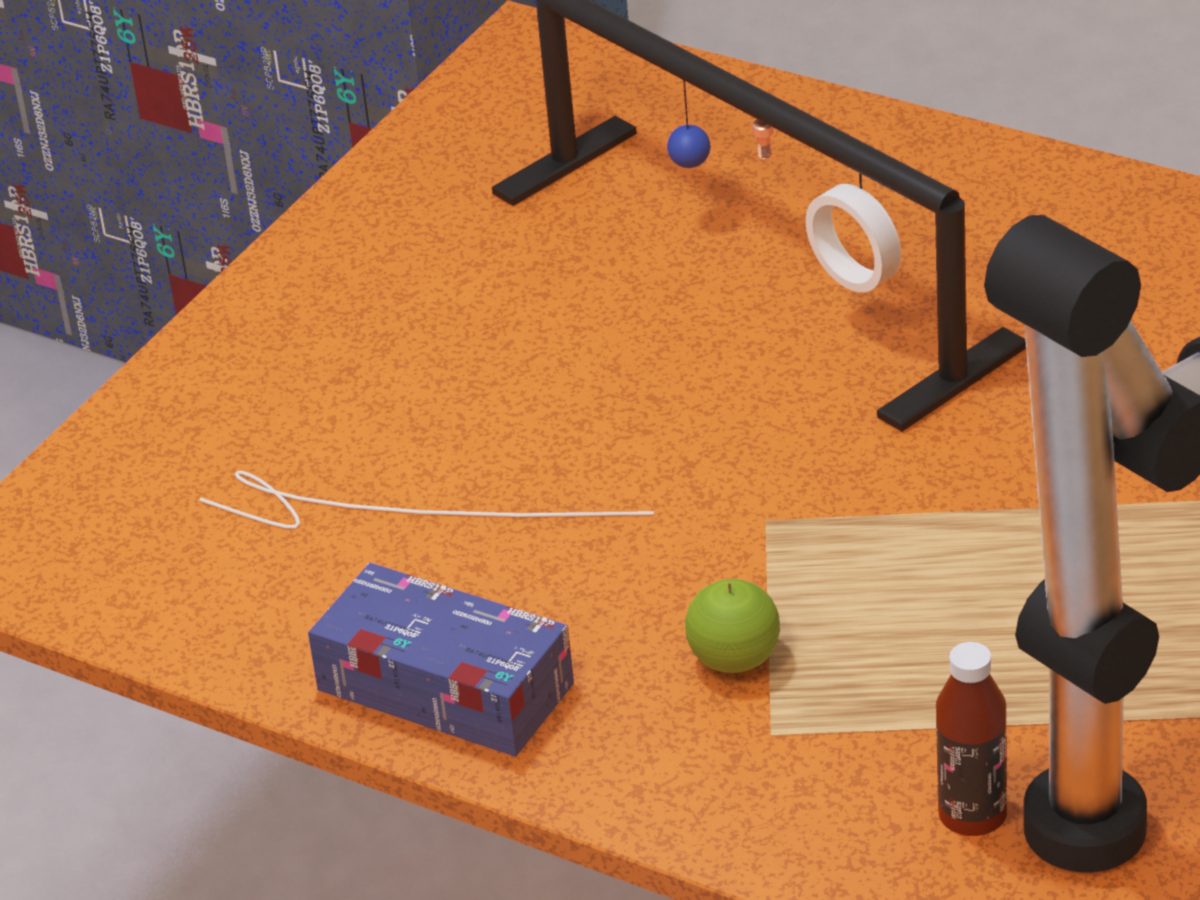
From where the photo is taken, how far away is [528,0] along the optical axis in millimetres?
4321

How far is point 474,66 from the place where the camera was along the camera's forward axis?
12.041ft

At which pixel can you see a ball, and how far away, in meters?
[688,146], 3.332 meters

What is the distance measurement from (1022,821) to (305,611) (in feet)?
2.081

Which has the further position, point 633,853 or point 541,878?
point 541,878

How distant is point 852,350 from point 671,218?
0.269 m

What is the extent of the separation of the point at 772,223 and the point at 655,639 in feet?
1.900

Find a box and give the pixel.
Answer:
(442,658)

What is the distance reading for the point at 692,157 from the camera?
333.6 cm

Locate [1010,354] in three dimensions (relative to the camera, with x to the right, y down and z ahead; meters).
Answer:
(0.360, -0.084, 3.233)

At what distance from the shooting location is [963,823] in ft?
9.132

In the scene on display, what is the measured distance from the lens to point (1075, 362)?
2.449 metres

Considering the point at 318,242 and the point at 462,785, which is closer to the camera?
the point at 462,785

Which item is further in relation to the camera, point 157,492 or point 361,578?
point 157,492

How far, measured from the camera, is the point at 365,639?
2.919 meters

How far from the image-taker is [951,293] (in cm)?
314.1

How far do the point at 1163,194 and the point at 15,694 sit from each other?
155.4 cm

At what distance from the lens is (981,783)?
9.040ft

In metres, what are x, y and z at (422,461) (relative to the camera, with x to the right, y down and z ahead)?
(-0.153, 0.010, 3.190)
